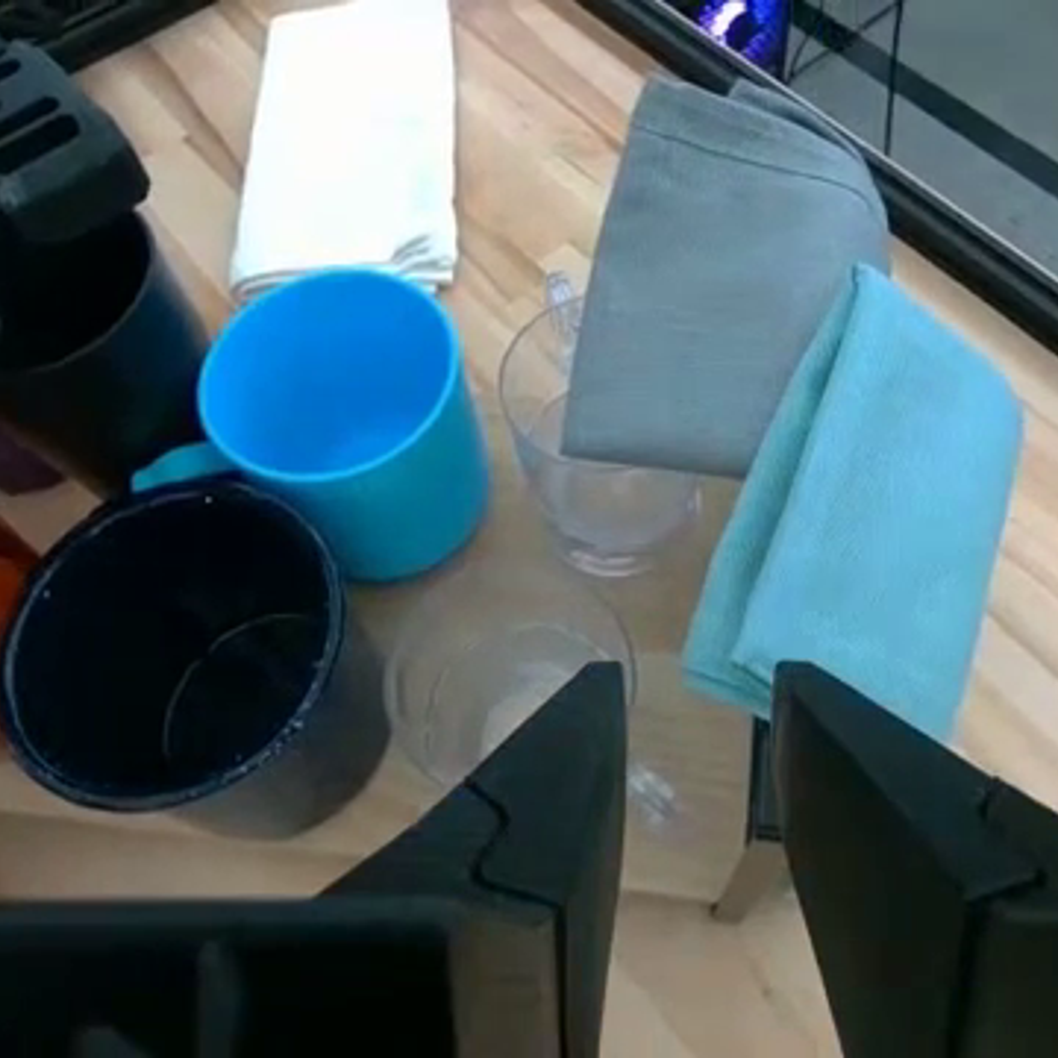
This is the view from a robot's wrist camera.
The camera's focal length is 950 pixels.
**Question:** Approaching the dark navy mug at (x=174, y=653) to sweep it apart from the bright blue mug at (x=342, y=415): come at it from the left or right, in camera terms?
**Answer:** right

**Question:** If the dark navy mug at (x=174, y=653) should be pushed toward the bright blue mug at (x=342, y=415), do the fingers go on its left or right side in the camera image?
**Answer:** left

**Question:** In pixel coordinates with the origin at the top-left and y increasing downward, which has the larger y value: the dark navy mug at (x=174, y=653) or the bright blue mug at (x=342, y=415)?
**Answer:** the dark navy mug

